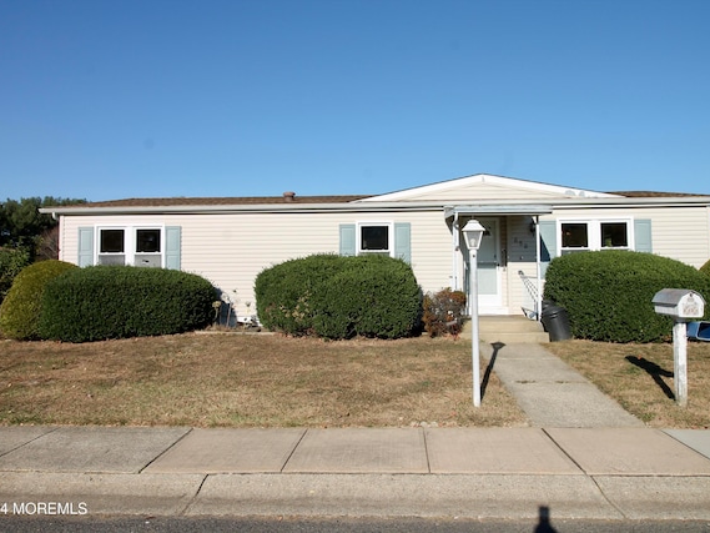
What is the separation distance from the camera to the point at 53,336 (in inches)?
420

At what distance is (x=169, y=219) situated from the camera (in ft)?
44.4

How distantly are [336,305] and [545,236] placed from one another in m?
5.70

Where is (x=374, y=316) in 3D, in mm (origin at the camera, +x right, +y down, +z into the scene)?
(395, 987, 10253)

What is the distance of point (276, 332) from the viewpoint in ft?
37.5

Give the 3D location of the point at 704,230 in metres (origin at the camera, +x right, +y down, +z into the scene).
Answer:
(8.47, -0.88, 12.46)

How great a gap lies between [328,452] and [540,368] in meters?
4.66

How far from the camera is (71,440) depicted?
17.9 feet

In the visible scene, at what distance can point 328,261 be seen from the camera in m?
11.0

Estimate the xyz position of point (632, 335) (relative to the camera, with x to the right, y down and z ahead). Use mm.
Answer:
(5321, 1318, 9891)

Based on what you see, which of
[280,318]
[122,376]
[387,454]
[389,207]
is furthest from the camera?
[389,207]

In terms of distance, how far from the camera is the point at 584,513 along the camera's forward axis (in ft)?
12.6

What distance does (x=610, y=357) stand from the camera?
8.91m

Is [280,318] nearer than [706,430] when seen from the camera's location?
No

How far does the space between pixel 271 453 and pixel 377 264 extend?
6.46 metres

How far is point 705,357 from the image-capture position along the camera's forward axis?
28.7 ft

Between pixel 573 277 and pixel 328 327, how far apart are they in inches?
202

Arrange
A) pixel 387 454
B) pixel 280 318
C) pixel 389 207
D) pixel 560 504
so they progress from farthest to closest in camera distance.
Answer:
pixel 389 207
pixel 280 318
pixel 387 454
pixel 560 504

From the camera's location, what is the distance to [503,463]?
464 cm

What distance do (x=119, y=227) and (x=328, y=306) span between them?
6.73 m

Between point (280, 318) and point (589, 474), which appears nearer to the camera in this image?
point (589, 474)

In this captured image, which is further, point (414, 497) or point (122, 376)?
point (122, 376)

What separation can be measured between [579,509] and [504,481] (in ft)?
2.00
